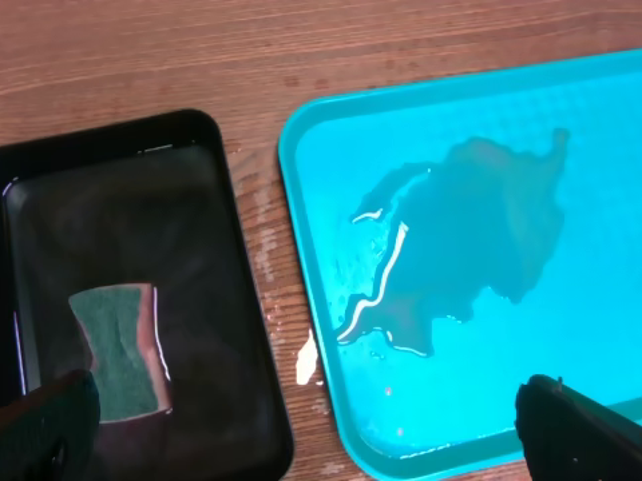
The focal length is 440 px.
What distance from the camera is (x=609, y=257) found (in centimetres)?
36.7

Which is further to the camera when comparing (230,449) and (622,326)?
(622,326)

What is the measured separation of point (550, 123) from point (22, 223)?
1.492ft

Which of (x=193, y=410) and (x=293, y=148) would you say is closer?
(x=193, y=410)

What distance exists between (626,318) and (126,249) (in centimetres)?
40.4

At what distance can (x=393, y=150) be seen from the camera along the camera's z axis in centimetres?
37.6

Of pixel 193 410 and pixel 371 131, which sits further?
pixel 371 131

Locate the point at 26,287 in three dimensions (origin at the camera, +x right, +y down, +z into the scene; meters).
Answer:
(-0.224, 0.036, 0.321)

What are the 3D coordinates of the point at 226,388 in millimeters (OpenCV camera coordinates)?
(-69, 108, 316)

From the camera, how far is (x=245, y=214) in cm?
35.3

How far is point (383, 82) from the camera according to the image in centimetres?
39.6

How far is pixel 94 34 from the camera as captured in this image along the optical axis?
0.39m

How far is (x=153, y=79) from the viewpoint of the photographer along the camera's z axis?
0.38 m

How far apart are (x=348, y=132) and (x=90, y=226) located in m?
0.22

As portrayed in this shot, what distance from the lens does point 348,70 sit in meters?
0.40

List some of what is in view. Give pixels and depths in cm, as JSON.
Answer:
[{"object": "sponge", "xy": [117, 350], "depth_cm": 29.1}]

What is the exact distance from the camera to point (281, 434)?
1.010 feet

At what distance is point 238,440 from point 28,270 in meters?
0.20
